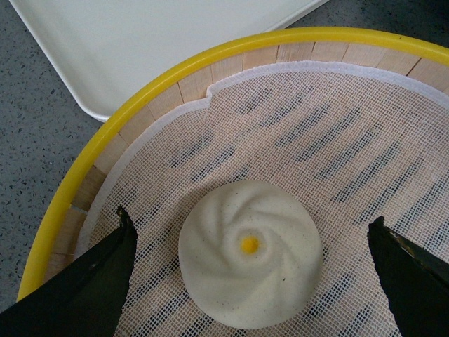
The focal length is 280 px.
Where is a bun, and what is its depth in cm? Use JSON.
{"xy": [249, 263], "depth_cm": 9.3}
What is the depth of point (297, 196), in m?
0.134
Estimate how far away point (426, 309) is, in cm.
7.4
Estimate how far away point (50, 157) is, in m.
0.180
